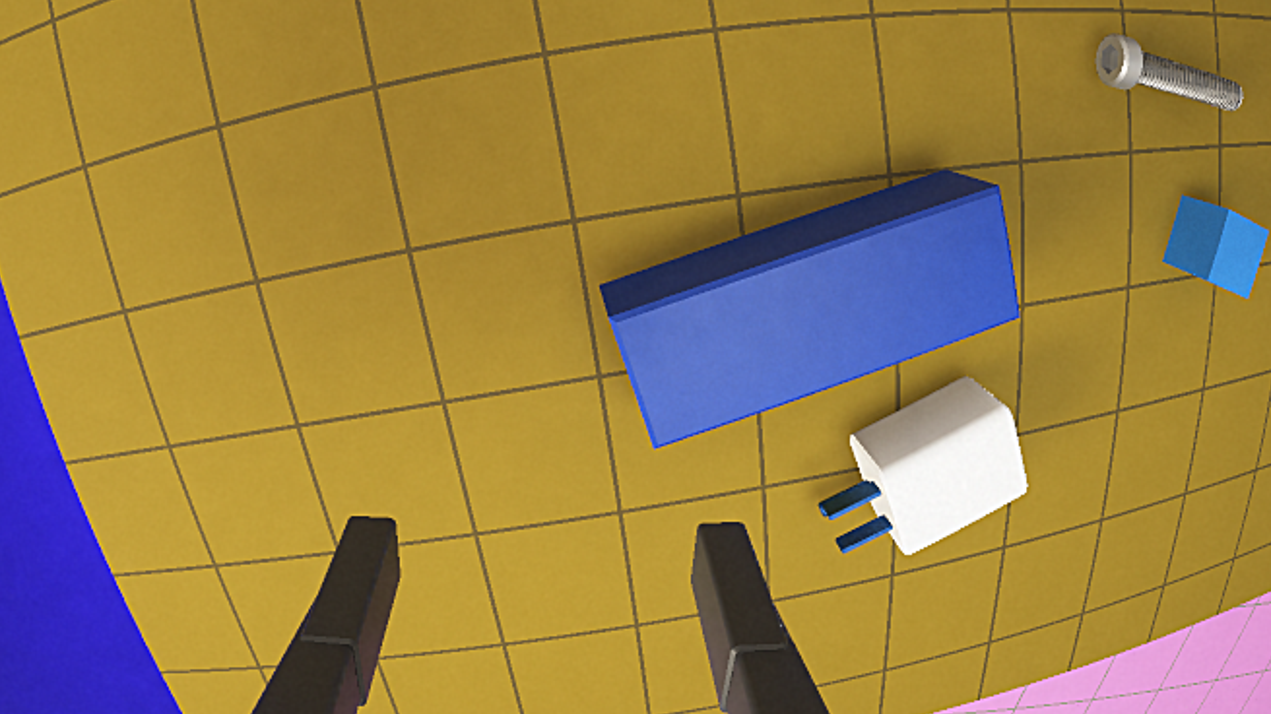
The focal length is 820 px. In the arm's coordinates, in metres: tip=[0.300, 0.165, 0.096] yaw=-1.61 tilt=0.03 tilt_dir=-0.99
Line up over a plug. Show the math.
Plug: pixel (932, 468)
Going straight down, the gripper lands at: (541, 340)
Gap right in the image ≈ 0.104 m
Gap up in the image ≈ -0.024 m
Image right, in the arm's axes = (cos(yaw), sin(yaw)) = (cos(-1.61), sin(-1.61)) = (-0.039, -0.999)
Image up, in the arm's axes = (-sin(yaw), cos(yaw)) = (0.999, -0.039)
Move = gap right × image right + gap up × image up = 0.104 × (-0.039, -0.999) + (-0.024) × (0.999, -0.039) = (-0.028, -0.103) m
Target = tip + move = (0.300, 0.165) + (-0.028, -0.103) = (0.272, 0.062) m
Distance to move = √((-0.028)² + (-0.103)²) = 0.107 m
Already lined up (within 0.02 m)? 0.107 ≥ 0.02, so no
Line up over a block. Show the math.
Block: pixel (812, 303)
Going straight down, the gripper lands at: (541, 340)
Gap right in the image ≈ 0.062 m
Gap up in the image ≈ 0.020 m
Image right, in the arm's axes = (cos(yaw), sin(yaw)) = (cos(-1.61), sin(-1.61)) = (-0.039, -0.999)
Image up, in the arm's axes = (-sin(yaw), cos(yaw)) = (0.999, -0.039)
Move = gap right × image right + gap up × image up = 0.062 × (-0.039, -0.999) + 0.020 × (0.999, -0.039) = (0.018, -0.063) m
Target = tip + move = (0.300, 0.165) + (0.018, -0.063) = (0.318, 0.102) m
Distance to move = √(0.018² + (-0.063)²) = 0.066 m
Already lined up (within 0.02 m)? 0.066 ≥ 0.02, so no
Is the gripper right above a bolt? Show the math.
Bolt: pixel (1161, 74)
Going straight down, the gripper lands at: (541, 340)
Gap right in the image ≈ 0.176 m
Gap up in the image ≈ 0.087 m
Image right, in the arm's axes = (cos(yaw), sin(yaw)) = (cos(-1.61), sin(-1.61)) = (-0.039, -0.999)
Image up, in the arm's axes = (-sin(yaw), cos(yaw)) = (0.999, -0.039)
Move = gap right × image right + gap up × image up = 0.176 × (-0.039, -0.999) + 0.087 × (0.999, -0.039) = (0.080, -0.179) m
Target = tip + move = (0.300, 0.165) + (0.080, -0.179) = (0.380, -0.014) m
Distance to move = √(0.080² + (-0.179)²) = 0.196 m
Lined up (within 0.02 m)? 0.196 ≥ 0.02, so no
